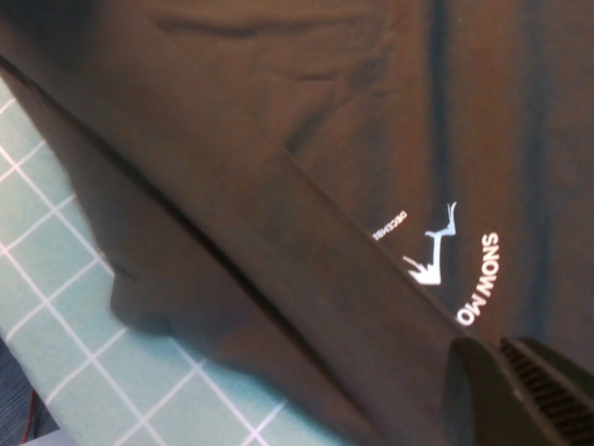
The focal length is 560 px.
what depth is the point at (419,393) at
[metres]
About 0.299 m from the camera.
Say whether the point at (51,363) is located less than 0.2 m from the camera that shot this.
no
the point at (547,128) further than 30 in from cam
no
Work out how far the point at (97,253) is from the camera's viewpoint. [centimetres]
Somewhere near 36.3 cm.
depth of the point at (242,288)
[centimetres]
Looks like 34.2 cm.
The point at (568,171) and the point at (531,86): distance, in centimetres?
Roughly 6.3 cm.
